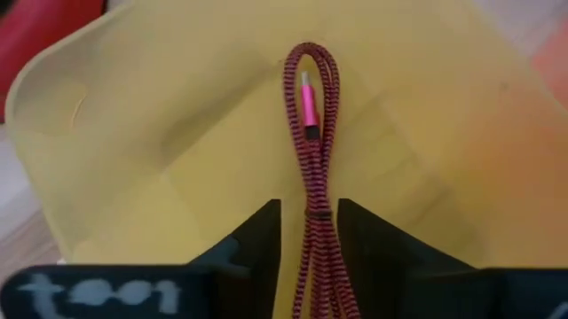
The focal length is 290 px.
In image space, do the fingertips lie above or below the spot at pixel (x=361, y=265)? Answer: above
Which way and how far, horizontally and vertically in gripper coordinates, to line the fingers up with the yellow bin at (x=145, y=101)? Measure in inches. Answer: left 3.1 in, up 1.4 in
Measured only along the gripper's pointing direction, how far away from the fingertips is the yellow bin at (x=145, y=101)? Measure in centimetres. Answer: 4.5 cm
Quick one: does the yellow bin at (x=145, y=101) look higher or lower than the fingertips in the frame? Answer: higher
